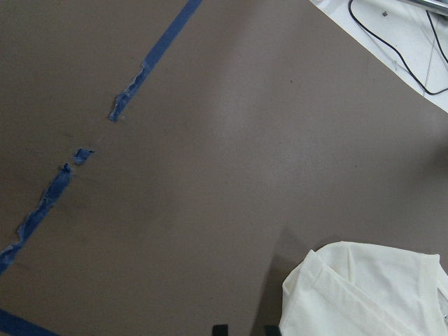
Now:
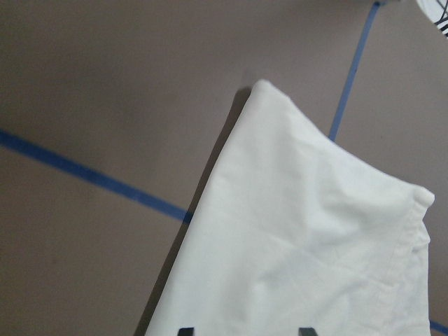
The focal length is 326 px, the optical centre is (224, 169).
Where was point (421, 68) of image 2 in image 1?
out of view
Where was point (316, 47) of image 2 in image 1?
[426, 237]
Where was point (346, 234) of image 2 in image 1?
out of view
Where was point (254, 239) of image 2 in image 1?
out of view
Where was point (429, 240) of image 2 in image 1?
out of view
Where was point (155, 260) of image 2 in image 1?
out of view
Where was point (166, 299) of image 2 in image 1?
out of view
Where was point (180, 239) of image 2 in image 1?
out of view
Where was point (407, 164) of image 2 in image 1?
out of view
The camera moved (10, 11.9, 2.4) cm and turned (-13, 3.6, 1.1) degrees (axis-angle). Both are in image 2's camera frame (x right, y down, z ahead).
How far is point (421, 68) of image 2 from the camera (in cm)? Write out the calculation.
Match in image 1: out of view, so can't triangulate
Depth by eye ≈ 44.2 cm
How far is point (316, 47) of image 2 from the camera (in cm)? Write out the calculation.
Match in image 1: (426, 237)
Lens distortion: small
Without the rotation = (426, 237) rotated by (13, -3.6, -1.1) degrees = (396, 158)
Disparity in y = 158 - 47 = 111 px
Pixels from centre = 158 - 169 = -11 px
Depth = (focal length · move down - pixels from centre · move ahead) / disparity = (326 · 11.9 - (-11) · 2.4) / 111 = (3879.4 - (-26.4)) / 111 = 3905.8 / 111 = 35.2 cm
